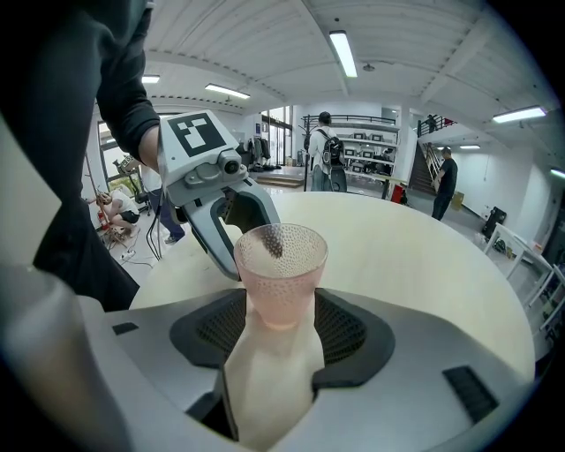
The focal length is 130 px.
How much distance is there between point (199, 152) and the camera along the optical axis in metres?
0.12

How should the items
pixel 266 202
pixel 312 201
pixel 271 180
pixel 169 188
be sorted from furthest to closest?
pixel 271 180, pixel 312 201, pixel 266 202, pixel 169 188

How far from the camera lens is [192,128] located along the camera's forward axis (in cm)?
11.7

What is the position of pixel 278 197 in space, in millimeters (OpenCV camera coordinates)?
(0, -128, 586)

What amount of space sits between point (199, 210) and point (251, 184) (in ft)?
0.26

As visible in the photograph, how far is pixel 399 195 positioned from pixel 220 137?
4380 millimetres

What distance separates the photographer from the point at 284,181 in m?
4.72

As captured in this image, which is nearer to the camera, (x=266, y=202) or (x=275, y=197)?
(x=266, y=202)

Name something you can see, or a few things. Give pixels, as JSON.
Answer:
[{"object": "table", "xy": [380, 256]}]

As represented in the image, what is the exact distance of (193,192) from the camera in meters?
0.13

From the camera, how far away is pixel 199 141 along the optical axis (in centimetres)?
12.0

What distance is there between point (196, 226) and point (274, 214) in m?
0.10

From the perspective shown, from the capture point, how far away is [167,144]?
0.335 feet

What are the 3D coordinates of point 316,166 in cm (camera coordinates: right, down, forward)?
(66.1, -104.1, 217.1)

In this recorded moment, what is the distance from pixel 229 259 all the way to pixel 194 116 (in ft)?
0.58

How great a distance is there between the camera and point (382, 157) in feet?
9.76

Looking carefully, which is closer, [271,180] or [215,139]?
[215,139]

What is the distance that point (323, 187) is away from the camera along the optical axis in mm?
2366
